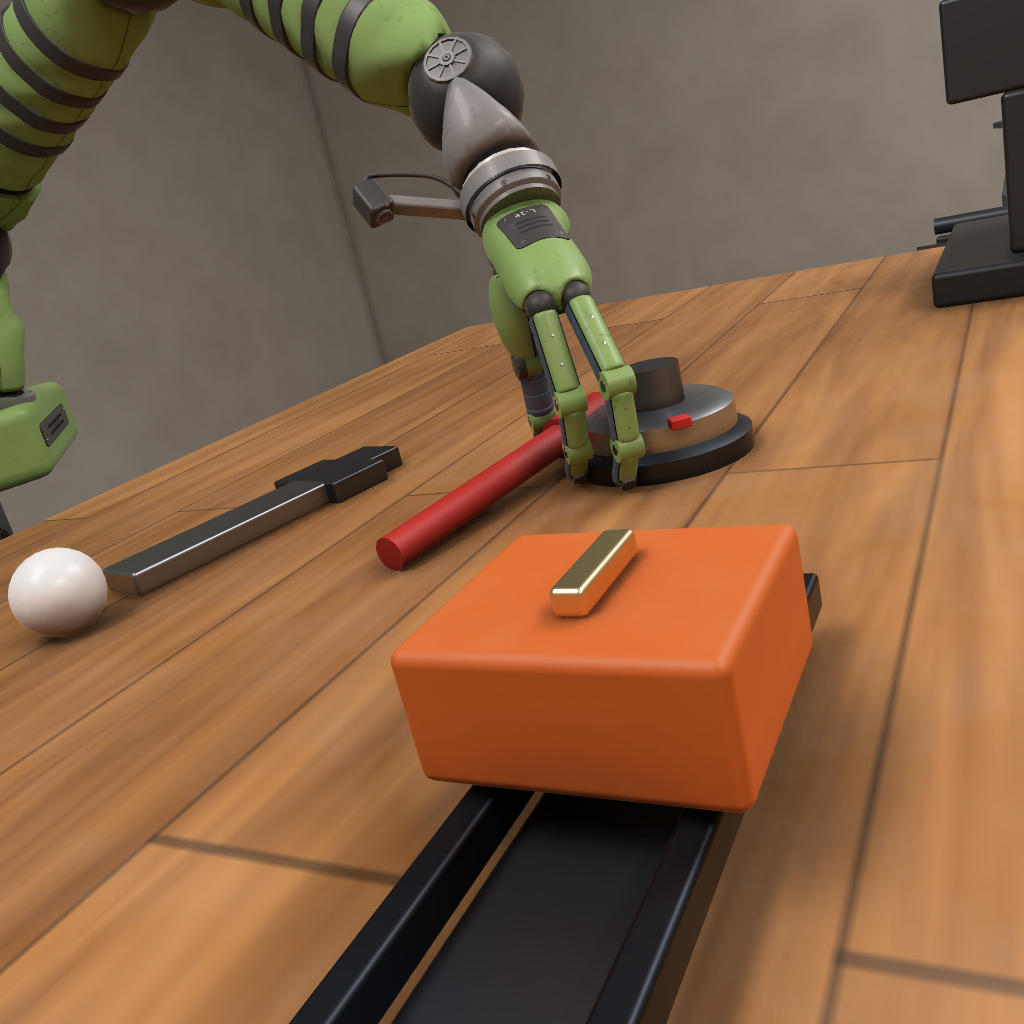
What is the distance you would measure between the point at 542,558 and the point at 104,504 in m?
0.669

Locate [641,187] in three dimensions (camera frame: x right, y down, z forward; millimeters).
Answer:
(622, -1558, 4567)

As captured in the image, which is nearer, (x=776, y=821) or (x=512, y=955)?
(x=512, y=955)

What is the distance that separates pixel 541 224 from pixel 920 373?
0.278m

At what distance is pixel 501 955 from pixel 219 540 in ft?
1.422

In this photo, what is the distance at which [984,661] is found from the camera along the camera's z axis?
0.304 metres

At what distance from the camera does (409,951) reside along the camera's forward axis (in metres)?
0.215

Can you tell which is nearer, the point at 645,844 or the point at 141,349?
the point at 645,844

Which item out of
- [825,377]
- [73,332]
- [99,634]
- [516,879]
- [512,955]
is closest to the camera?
[512,955]

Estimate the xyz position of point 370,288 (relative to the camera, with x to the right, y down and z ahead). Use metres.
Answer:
(-0.812, -1.282, 5.459)

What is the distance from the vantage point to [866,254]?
424.4 centimetres

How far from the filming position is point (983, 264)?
798 millimetres

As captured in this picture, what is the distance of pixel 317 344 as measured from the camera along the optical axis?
510.4cm

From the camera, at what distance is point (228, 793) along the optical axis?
1.091 feet

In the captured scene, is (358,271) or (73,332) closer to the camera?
(73,332)

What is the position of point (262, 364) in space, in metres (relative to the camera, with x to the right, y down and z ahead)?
(-1.241, -0.734, 4.734)

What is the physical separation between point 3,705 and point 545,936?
13.58 inches

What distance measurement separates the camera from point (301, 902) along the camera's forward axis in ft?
0.880

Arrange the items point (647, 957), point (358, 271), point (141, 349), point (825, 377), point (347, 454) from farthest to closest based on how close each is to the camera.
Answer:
point (358, 271), point (141, 349), point (347, 454), point (825, 377), point (647, 957)

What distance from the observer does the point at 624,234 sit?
15.389 feet

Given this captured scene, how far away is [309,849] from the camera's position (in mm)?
291

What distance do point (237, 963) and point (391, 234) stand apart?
5314 millimetres

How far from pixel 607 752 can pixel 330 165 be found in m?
5.516
